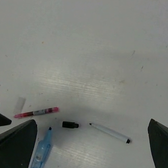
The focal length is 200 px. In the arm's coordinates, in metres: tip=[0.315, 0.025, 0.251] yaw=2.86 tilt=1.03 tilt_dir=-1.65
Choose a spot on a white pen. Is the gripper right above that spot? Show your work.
White pen: pixel (110, 132)
Spot straight below the gripper: (135, 124)
Offset right in the picture ≈ -0.050 m
Offset up in the picture ≈ -0.017 m
Picture right, in the arm's axes = (cos(yaw), sin(yaw)) = (cos(2.86), sin(2.86)) = (-0.961, 0.278)
Picture up, in the arm's axes = (-sin(yaw), cos(yaw)) = (-0.278, -0.961)
Move = offset right × picture right + offset up × picture up = -0.050 × (-0.961, 0.278) + (-0.017) × (-0.278, -0.961) = (0.053, 0.002) m
New position = tip + move = (0.315, 0.025) + (0.053, 0.002) = (0.368, 0.027) m
Distance to move = √(0.053² + 0.002²) = 0.053 m
Lined up (within 0.02 m)? 0.053 ≥ 0.02, so no
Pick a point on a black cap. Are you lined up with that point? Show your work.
Black cap: pixel (69, 124)
Spot straight below the gripper: (135, 124)
Offset right in the picture ≈ -0.135 m
Offset up in the picture ≈ -0.001 m
Picture right, in the arm's axes = (cos(yaw), sin(yaw)) = (cos(2.86), sin(2.86)) = (-0.961, 0.278)
Picture up, in the arm's axes = (-sin(yaw), cos(yaw)) = (-0.278, -0.961)
Move = offset right × picture right + offset up × picture up = -0.135 × (-0.961, 0.278) + (-0.001) × (-0.278, -0.961) = (0.130, -0.037) m
New position = tip + move = (0.315, 0.025) + (0.130, -0.037) = (0.445, -0.012) m
Distance to move = √(0.130² + (-0.037)²) = 0.135 m
Lined up (within 0.02 m)? 0.135 ≥ 0.02, so no
